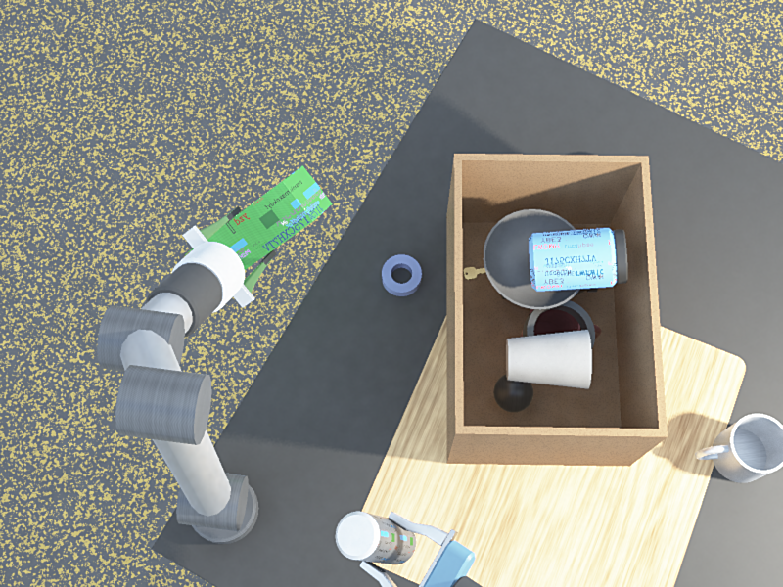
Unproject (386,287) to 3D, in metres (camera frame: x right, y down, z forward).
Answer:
(-0.008, -0.009, 1.588)

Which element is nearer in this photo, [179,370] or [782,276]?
[179,370]

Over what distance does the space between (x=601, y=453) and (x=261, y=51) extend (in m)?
1.63

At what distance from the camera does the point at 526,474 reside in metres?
1.51

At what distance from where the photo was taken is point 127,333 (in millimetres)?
1154

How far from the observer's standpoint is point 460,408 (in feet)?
4.31

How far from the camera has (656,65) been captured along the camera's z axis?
2.67 meters

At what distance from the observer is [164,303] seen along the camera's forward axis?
3.979 feet

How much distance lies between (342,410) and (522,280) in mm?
323

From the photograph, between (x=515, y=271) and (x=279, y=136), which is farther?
(x=279, y=136)

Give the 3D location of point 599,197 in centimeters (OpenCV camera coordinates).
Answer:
(29.9, -13.9, 153.0)

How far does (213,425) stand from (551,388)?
106.2cm

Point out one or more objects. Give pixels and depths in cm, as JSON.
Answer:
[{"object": "box", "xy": [273, 217], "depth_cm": 141.2}, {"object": "can", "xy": [374, 539], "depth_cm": 117.5}]

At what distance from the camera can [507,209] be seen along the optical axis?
1579mm

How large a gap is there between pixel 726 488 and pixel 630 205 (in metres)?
0.42

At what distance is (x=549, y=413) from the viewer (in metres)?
1.53

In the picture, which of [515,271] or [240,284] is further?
[515,271]

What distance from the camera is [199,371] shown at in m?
2.42
